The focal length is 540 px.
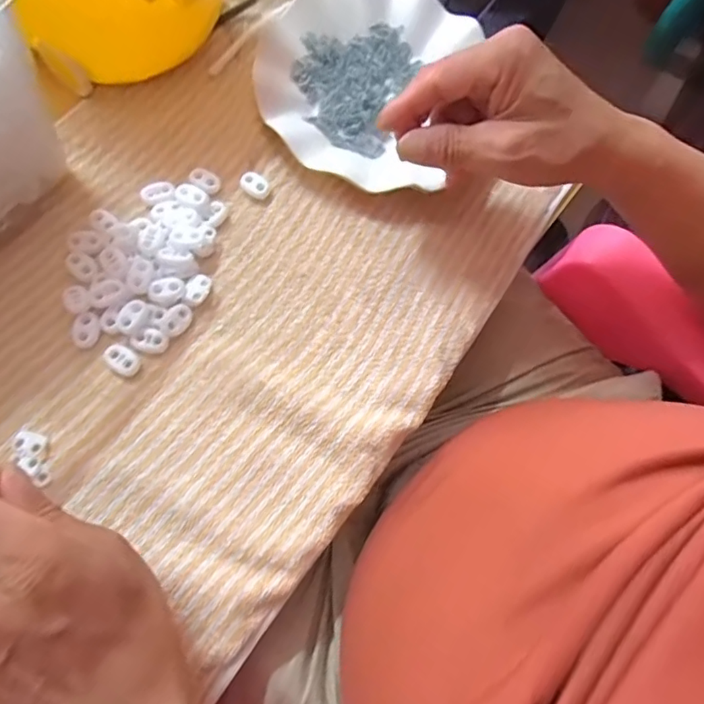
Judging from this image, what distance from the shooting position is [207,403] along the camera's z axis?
0.327m

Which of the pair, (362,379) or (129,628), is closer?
(129,628)

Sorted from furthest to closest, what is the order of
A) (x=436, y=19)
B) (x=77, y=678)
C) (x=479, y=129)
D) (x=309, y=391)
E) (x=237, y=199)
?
(x=436, y=19) > (x=237, y=199) > (x=309, y=391) > (x=479, y=129) > (x=77, y=678)

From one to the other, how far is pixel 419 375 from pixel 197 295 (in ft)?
0.490

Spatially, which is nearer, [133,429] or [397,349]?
[133,429]

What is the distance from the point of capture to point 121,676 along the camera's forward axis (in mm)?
217

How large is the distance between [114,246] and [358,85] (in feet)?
0.707

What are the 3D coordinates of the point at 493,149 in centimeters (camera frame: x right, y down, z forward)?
(7.8, -11.1, 29.4)

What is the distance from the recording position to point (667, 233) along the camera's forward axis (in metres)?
0.334

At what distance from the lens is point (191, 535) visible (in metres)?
0.301

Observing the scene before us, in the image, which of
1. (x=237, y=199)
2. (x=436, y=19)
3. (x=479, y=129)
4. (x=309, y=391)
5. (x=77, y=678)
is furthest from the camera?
(x=436, y=19)

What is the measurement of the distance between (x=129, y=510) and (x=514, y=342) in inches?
11.43

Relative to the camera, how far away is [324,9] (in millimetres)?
412

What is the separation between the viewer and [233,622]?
0.289 m

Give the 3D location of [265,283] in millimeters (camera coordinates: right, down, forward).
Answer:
(-58, -46, 357)

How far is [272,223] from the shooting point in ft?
1.214

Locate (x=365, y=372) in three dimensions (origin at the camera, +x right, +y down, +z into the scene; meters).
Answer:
(0.008, 0.013, 0.346)

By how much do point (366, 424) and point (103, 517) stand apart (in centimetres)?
15.9

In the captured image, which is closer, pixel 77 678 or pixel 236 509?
pixel 77 678

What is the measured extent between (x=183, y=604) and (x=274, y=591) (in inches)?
1.92

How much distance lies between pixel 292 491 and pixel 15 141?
25.5 centimetres

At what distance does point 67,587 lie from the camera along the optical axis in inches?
8.22

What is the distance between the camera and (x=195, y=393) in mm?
327
